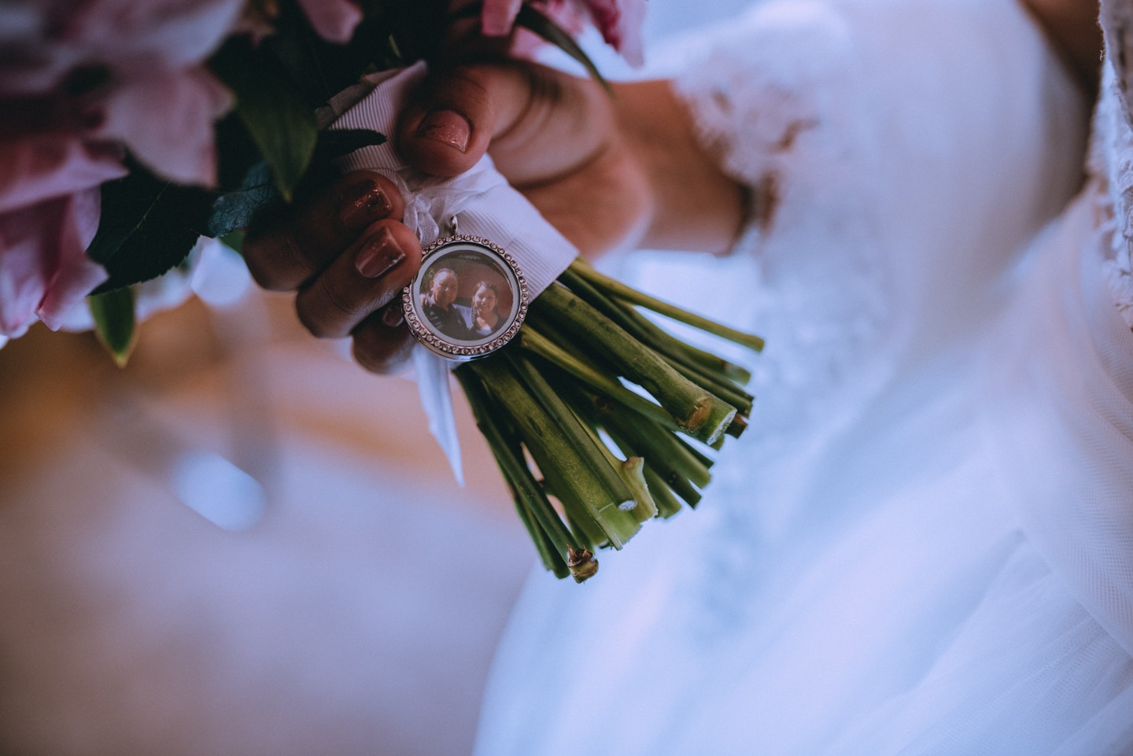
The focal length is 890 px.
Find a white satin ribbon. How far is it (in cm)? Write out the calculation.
Pixel: (435, 215)
Opposite edges: (404, 69), (463, 484)
Size in the image = √((463 − 404)² + (484 − 69)²) = 419 px
Actual size ≈ 10.3 cm
Distance from the camera = focal length × actual size ÷ size in the image = 890 × 10.3 ÷ 419 = 21.9 cm
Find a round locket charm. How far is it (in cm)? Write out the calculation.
Pixel: (465, 298)
Opposite edges: (429, 348), (501, 249)
Size in the image = √((501 − 429)² + (348 − 249)²) = 122 px
Actual size ≈ 2.9 cm
Distance from the camera = focal length × actual size ÷ size in the image = 890 × 2.9 ÷ 122 = 21.2 cm
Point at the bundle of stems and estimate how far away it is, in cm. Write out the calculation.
Pixel: (603, 414)
Opposite edges: (544, 563), (653, 298)
Size in the image = √((653 − 544)² + (563 − 298)²) = 287 px
Actual size ≈ 7.0 cm
Distance from the camera = focal length × actual size ÷ size in the image = 890 × 7.0 ÷ 287 = 21.7 cm
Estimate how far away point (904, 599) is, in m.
0.249
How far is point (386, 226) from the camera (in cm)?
20.7
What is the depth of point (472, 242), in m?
0.213
